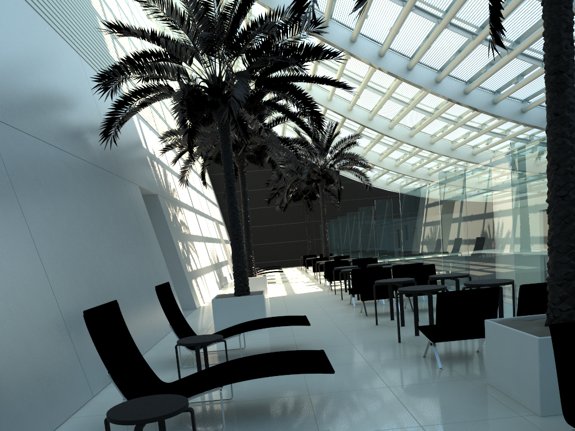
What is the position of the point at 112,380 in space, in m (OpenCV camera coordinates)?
(-1.46, 1.37, 4.01)

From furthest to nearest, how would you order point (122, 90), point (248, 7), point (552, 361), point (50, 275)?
point (122, 90)
point (248, 7)
point (50, 275)
point (552, 361)

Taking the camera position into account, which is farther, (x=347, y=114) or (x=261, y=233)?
(x=261, y=233)

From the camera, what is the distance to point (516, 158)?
6786mm

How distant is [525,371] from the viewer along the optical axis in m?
3.99

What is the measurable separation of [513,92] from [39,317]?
14358 mm

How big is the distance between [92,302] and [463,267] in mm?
6669

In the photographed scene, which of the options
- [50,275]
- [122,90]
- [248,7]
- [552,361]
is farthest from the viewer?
[122,90]

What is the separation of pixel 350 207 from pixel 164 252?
22627 mm

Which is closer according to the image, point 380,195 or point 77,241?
point 77,241

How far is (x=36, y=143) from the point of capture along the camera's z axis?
676 centimetres

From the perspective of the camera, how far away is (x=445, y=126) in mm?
21033

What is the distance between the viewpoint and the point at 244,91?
8.53m

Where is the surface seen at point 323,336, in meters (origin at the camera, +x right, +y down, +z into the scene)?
(0.60, 1.97, 7.99)

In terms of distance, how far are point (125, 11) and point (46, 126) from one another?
48.4 ft

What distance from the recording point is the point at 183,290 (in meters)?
13.7

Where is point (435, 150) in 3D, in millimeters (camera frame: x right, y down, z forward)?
(6405, -2742, 22460)

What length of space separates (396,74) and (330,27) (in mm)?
2430

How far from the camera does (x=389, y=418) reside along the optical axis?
4028mm

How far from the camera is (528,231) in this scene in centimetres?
674

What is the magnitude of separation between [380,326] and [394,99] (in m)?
12.9

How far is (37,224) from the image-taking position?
5823 millimetres

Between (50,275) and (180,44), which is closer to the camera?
(50,275)
